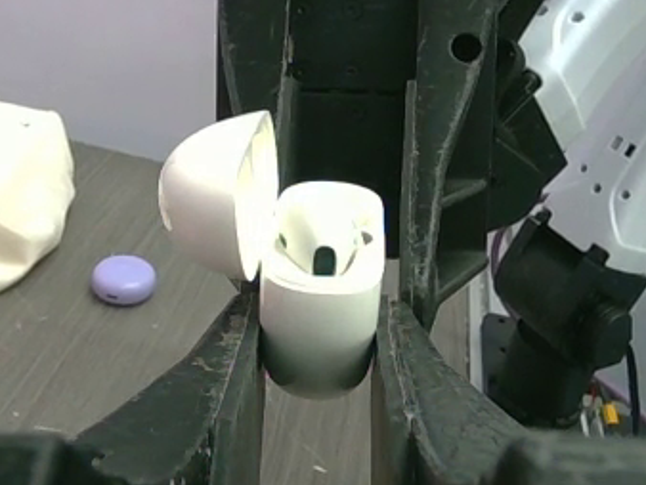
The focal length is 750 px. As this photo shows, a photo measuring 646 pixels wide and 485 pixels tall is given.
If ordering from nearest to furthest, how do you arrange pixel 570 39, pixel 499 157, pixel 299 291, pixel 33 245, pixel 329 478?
pixel 299 291 < pixel 499 157 < pixel 570 39 < pixel 329 478 < pixel 33 245

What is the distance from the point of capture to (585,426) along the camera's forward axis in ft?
1.816

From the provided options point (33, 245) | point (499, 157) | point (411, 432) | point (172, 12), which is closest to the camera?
point (411, 432)

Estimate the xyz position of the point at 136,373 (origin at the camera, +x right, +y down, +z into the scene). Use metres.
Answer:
(-0.129, 0.090, 0.518)

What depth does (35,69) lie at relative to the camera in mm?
808

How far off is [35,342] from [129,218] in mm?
184

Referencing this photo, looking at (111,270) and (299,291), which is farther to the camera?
(111,270)

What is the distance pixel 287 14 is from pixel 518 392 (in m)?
0.396

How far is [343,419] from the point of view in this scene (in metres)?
0.516

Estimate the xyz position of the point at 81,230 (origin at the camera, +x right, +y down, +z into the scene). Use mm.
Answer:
(-211, -11, 653)

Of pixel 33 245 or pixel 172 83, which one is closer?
pixel 33 245

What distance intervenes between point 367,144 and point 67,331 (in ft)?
1.287

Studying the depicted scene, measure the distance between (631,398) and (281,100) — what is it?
463mm

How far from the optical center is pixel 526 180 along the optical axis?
0.331 metres

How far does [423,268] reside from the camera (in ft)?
0.514

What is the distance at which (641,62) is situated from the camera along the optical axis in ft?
1.444

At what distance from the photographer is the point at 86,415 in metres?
0.478

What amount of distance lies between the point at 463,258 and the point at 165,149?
0.662 meters

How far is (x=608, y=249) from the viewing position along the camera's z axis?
0.450 meters

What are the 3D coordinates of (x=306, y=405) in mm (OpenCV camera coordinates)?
(-11, 113, 521)

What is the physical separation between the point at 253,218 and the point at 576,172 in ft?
1.261

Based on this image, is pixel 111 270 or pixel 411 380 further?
pixel 111 270

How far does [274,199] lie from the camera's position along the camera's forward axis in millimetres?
136
